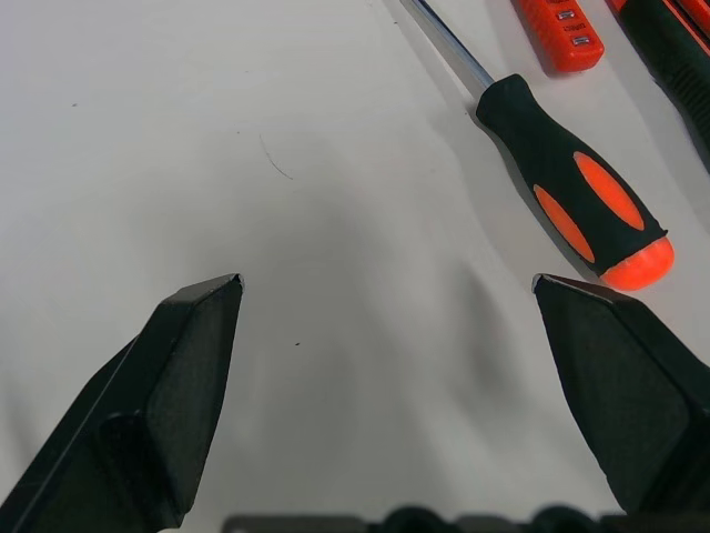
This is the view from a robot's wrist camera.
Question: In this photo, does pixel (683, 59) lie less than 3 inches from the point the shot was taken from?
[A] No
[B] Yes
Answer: A

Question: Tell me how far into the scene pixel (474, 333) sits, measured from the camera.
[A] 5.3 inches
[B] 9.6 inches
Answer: A

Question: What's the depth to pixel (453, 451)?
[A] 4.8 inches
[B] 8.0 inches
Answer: A

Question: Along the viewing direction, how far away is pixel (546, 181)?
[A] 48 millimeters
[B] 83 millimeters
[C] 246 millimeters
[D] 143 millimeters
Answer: D

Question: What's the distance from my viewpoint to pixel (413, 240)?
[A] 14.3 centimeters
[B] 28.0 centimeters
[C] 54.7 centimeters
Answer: A

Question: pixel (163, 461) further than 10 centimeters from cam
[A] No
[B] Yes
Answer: A

